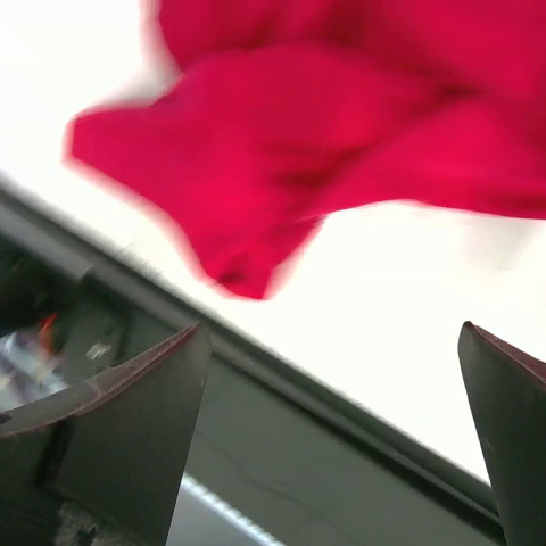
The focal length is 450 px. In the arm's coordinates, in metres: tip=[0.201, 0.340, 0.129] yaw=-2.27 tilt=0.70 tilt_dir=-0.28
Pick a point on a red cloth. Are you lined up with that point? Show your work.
Red cloth: at (528, 108)
Where the gripper would land, going straight down: (401, 265)
Offset right in the image ≈ 0.061 m
Offset up in the image ≈ 0.081 m
Image right, in the arm's axes = (cos(yaw), sin(yaw)) = (cos(-2.27), sin(-2.27)) = (-0.644, -0.765)
Image up, in the arm's axes = (-sin(yaw), cos(yaw)) = (0.765, -0.644)
Move = offset right × image right + offset up × image up = 0.061 × (-0.644, -0.765) + 0.081 × (0.765, -0.644) = (0.023, -0.099) m
Target = tip + move = (0.201, 0.340) + (0.023, -0.099) = (0.224, 0.241) m
Distance to move = √(0.023² + (-0.099)²) = 0.102 m
Lined up (within 0.02 m)? 0.102 ≥ 0.02, so no
